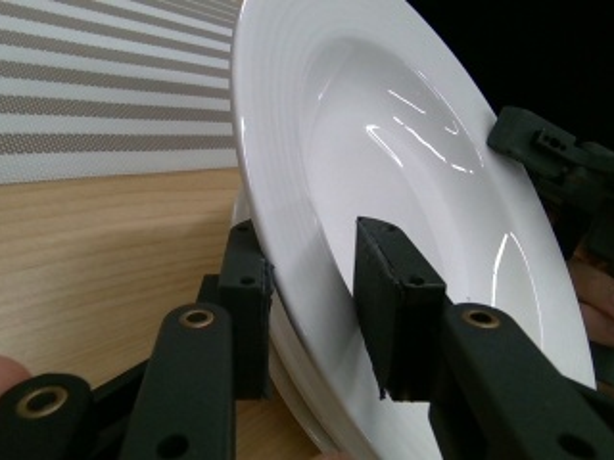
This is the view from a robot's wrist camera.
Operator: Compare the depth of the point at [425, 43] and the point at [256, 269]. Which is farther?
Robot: point at [425, 43]
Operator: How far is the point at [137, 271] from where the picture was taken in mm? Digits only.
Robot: 179
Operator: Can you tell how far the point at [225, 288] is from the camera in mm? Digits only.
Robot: 73
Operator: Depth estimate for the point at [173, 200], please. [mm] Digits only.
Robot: 215
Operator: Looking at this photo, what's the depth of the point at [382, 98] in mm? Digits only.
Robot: 191
